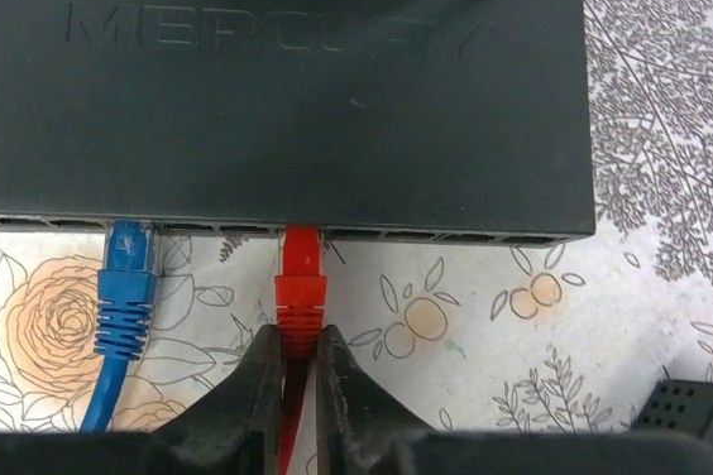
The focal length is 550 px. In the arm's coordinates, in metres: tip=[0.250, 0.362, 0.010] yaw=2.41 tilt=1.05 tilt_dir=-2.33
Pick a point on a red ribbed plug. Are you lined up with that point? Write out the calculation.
Red ribbed plug: at (301, 270)
Going straight down, the gripper lands at: (299, 337)
Gap right in the image ≈ 0.000 m
Gap up in the image ≈ 0.015 m
Image right, in the arm's axes = (cos(yaw), sin(yaw)) = (cos(2.41), sin(2.41)) = (-0.744, 0.668)
Image up, in the arm's axes = (-sin(yaw), cos(yaw)) = (-0.668, -0.744)
Move = gap right × image right + gap up × image up = 0.000 × (-0.744, 0.668) + 0.015 × (-0.668, -0.744) = (-0.010, -0.011) m
Goal = tip + move = (0.250, 0.362) + (-0.010, -0.011) = (0.240, 0.351) m
Distance to move = √((-0.010)² + (-0.011)²) = 0.015 m
Lined up (within 0.02 m)? 0.015 < 0.02, so yes
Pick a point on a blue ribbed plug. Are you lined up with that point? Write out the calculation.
Blue ribbed plug: at (125, 277)
Going straight down, the gripper lands at: (299, 337)
Gap right in the image ≈ -0.043 m
Gap up in the image ≈ 0.014 m
Image right, in the arm's axes = (cos(yaw), sin(yaw)) = (cos(2.41), sin(2.41)) = (-0.744, 0.668)
Image up, in the arm's axes = (-sin(yaw), cos(yaw)) = (-0.668, -0.744)
Move = gap right × image right + gap up × image up = -0.043 × (-0.744, 0.668) + 0.014 × (-0.668, -0.744) = (0.023, -0.039) m
Goal = tip + move = (0.250, 0.362) + (0.023, -0.039) = (0.273, 0.323) m
Distance to move = √(0.023² + (-0.039)²) = 0.045 m
Lined up (within 0.02 m)? 0.045 ≥ 0.02, so no
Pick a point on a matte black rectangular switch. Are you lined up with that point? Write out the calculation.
Matte black rectangular switch: at (267, 100)
Going straight down, the gripper lands at: (299, 337)
Gap right in the image ≈ -0.009 m
Gap up in the image ≈ 0.056 m
Image right, in the arm's axes = (cos(yaw), sin(yaw)) = (cos(2.41), sin(2.41)) = (-0.744, 0.668)
Image up, in the arm's axes = (-sin(yaw), cos(yaw)) = (-0.668, -0.744)
Move = gap right × image right + gap up × image up = -0.009 × (-0.744, 0.668) + 0.056 × (-0.668, -0.744) = (-0.031, -0.048) m
Goal = tip + move = (0.250, 0.362) + (-0.031, -0.048) = (0.219, 0.314) m
Distance to move = √((-0.031)² + (-0.048)²) = 0.057 m
Lined up (within 0.02 m)? 0.057 ≥ 0.02, so no
